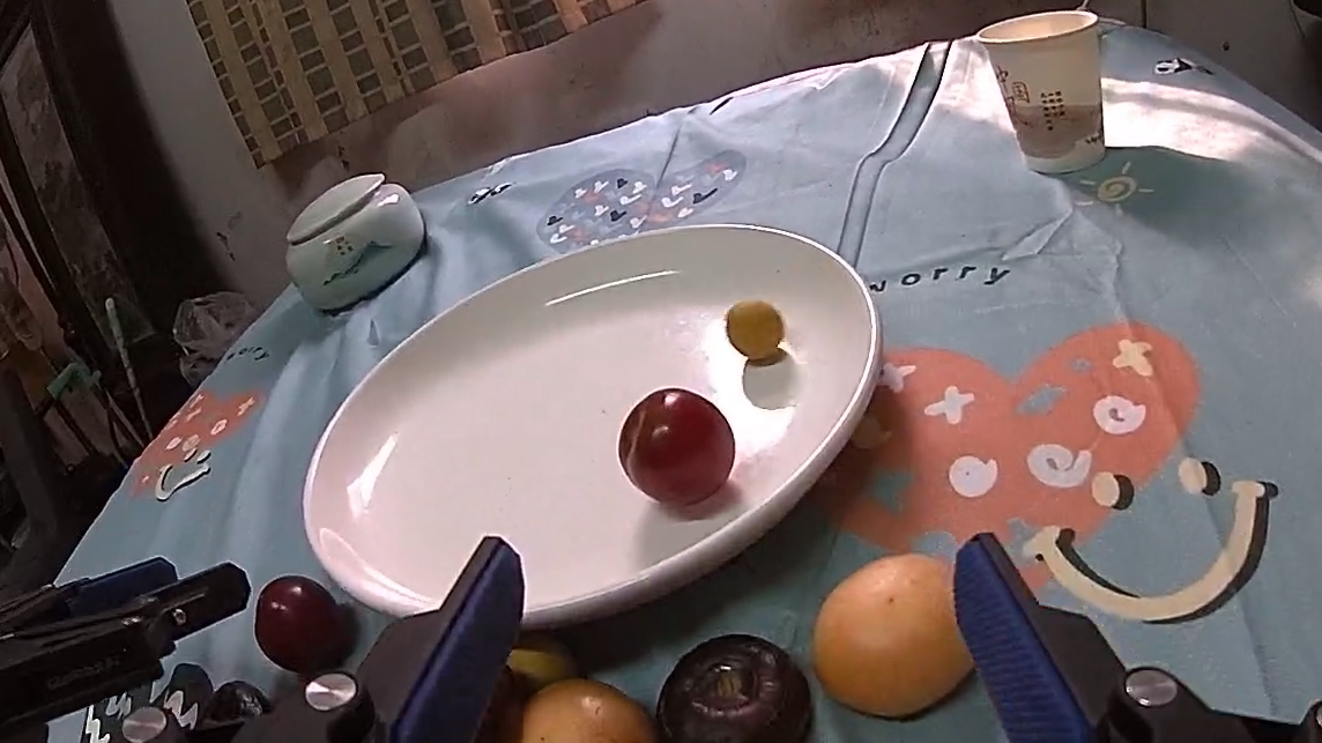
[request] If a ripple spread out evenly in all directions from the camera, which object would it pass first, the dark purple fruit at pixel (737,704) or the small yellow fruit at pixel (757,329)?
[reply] the dark purple fruit
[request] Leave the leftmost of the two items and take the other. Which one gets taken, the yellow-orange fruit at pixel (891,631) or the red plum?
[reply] the yellow-orange fruit
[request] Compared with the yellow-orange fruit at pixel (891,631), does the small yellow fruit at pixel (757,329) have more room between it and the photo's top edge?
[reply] no
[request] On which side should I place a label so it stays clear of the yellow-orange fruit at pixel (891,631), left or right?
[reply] left
